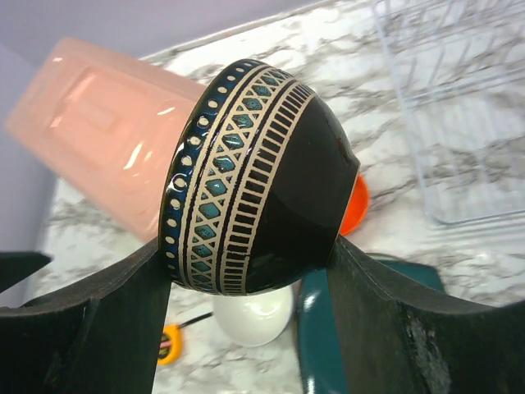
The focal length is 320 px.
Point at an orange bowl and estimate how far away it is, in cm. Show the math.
Location: (358, 205)
Edges: (348, 233), (365, 184)
Span in pixels = sqrt((365 - 348)**2 + (233 - 184)**2) = 52 px
Actual span ~ 6.9 cm
Distance from the camera = focal length * actual span / span in pixels = 320 * 6.9 / 52 = 42.5 cm
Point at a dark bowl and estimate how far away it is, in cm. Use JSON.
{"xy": [263, 171], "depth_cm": 10.5}
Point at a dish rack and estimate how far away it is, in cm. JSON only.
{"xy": [454, 52], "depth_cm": 49.5}
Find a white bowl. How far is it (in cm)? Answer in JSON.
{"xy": [252, 320], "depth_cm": 47.5}
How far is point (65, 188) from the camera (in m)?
0.740
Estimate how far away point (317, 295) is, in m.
0.424
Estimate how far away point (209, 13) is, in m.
0.664
